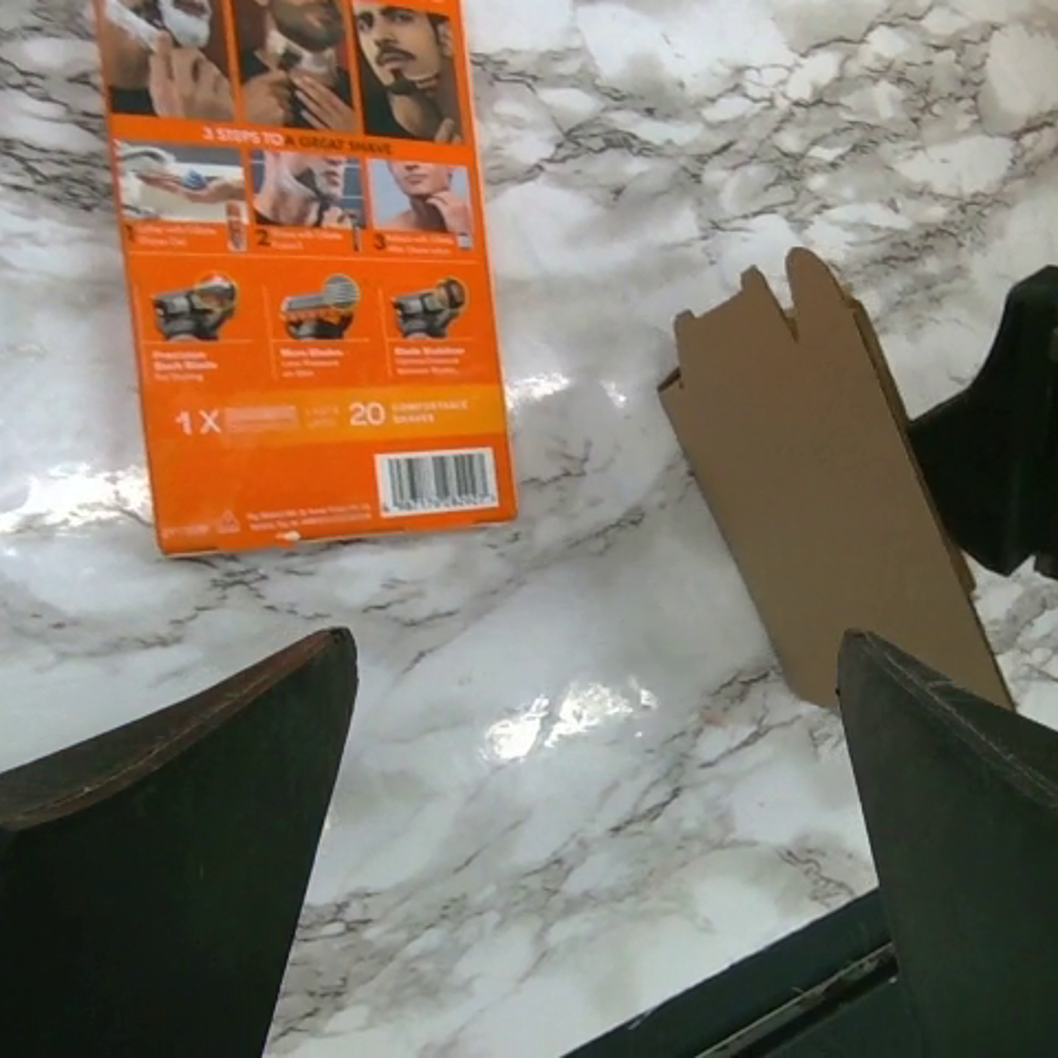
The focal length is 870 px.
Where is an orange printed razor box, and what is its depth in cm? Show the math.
Position in the image: (294, 153)
Edge pixels: (129, 280), (484, 241)
Span in the image = sqrt((484 - 129)^2 + (280 - 241)^2) = 357 px
Real span ≈ 9.7 cm
Depth = focal length * real span / span in the image = 870 * 9.7 / 357 = 23.6 cm
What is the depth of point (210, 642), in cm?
24.8
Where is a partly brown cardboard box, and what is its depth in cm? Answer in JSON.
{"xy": [783, 406], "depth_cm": 26.6}
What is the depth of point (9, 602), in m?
0.228
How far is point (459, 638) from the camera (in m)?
0.280
